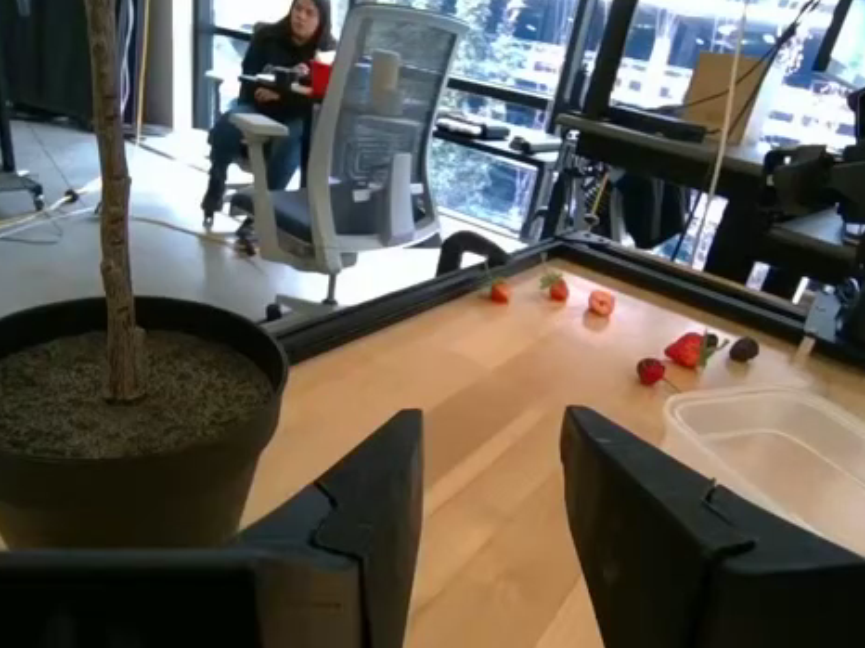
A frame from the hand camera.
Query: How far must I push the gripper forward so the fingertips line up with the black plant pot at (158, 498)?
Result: I'd say 3.1 in.
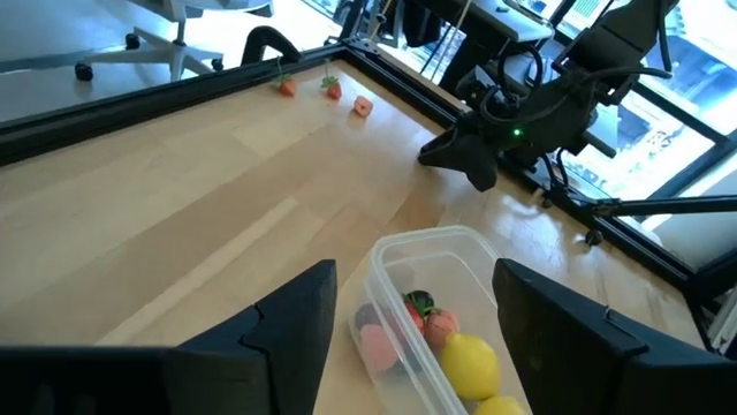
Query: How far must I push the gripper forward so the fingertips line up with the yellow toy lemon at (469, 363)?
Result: I'd say 5.0 in.
